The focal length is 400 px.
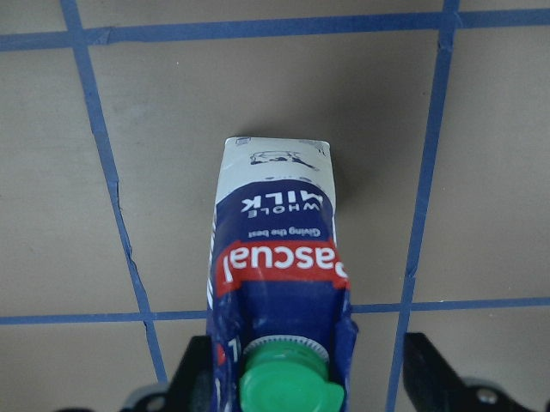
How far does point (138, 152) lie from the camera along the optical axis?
0.29m

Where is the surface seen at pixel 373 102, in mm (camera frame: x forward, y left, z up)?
(277, -67, 72)

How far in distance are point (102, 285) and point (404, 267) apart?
10.41 inches

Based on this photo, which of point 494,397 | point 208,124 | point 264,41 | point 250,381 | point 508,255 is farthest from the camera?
point 508,255

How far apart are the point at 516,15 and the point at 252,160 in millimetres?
192

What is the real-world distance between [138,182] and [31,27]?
12.0 centimetres

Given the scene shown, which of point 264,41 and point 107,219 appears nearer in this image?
point 264,41

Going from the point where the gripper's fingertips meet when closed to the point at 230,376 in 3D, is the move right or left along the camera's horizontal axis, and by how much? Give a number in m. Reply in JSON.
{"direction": "left", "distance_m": 0.026}

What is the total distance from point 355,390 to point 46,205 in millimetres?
347

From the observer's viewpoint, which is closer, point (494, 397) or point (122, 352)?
point (494, 397)

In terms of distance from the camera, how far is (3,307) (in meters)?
0.36

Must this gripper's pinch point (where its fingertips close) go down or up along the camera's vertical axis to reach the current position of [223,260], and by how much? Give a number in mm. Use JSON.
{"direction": "up", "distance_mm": 38}

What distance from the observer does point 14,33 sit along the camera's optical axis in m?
0.25

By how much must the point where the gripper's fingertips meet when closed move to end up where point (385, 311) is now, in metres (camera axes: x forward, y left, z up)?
(0.208, -0.088, -0.039)

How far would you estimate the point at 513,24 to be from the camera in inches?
9.97

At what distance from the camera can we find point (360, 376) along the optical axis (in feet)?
1.35

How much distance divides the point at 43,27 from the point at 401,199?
0.28 metres

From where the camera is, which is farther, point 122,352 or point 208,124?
point 122,352

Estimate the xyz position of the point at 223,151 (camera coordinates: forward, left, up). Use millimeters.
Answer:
(293, 39, 40)

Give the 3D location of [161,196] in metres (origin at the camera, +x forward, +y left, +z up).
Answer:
(0.311, 0.089, 0.007)

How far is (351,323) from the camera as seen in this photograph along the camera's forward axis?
13.7 centimetres

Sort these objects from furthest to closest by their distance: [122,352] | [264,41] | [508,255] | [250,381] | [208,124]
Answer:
[122,352]
[508,255]
[208,124]
[264,41]
[250,381]

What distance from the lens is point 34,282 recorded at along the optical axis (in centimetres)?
35.1

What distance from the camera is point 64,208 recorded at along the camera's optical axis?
1.036 ft

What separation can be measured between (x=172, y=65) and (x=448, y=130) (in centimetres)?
19.7

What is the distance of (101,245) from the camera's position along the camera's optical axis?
13.09 inches

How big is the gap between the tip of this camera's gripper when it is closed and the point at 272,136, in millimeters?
168
